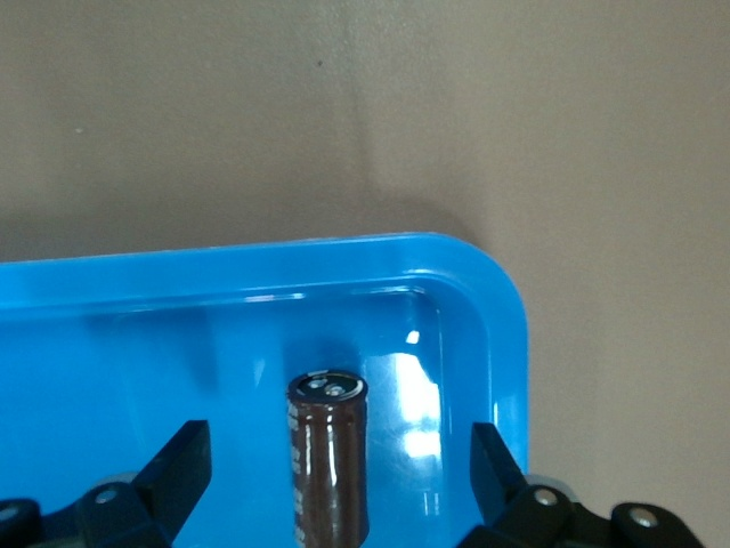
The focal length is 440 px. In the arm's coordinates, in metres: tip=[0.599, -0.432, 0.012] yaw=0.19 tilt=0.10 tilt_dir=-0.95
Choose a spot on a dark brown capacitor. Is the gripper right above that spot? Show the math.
Dark brown capacitor: at (327, 408)
Where the gripper would land: (340, 446)
Error right in the picture ≈ -0.004 m
Error up in the picture ≈ 0.021 m
Picture right, in the arm's axes = (cos(yaw), sin(yaw)) = (cos(0.19), sin(0.19)) = (0.982, 0.189)
Picture up, in the arm's axes = (-sin(yaw), cos(yaw)) = (-0.189, 0.982)
Move = error right * picture right + error up * picture up = -0.004 * (0.982, 0.189) + 0.021 * (-0.189, 0.982) = (-0.008, 0.020) m
Target = tip + move = (0.599, -0.432) + (-0.008, 0.020) = (0.591, -0.412) m
Length of the move = sqrt((-0.008)^2 + 0.020^2) = 0.022 m
Lined up (within 0.02 m)? 0.022 >= 0.02, so no
